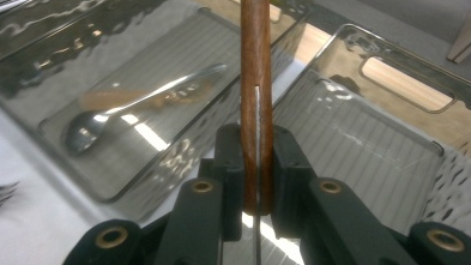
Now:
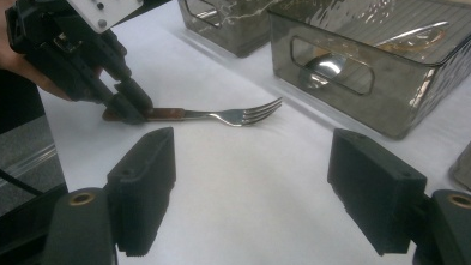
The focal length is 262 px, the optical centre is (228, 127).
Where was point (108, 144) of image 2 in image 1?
out of view
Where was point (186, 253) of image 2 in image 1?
out of view
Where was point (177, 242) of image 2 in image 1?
out of view
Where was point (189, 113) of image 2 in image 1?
out of view
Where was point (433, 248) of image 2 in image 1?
on the gripper
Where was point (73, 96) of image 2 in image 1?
out of view
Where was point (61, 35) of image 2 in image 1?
out of view
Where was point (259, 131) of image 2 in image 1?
out of view
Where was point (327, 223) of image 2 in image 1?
out of view
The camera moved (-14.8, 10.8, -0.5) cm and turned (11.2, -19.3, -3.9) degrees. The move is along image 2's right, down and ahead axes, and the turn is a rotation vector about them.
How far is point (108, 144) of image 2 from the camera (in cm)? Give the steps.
Match in image 1: out of view, so can't triangulate
Depth ≈ 27.6 cm
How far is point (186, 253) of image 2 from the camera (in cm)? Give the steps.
Match in image 1: out of view, so can't triangulate
Depth ≈ 18.5 cm
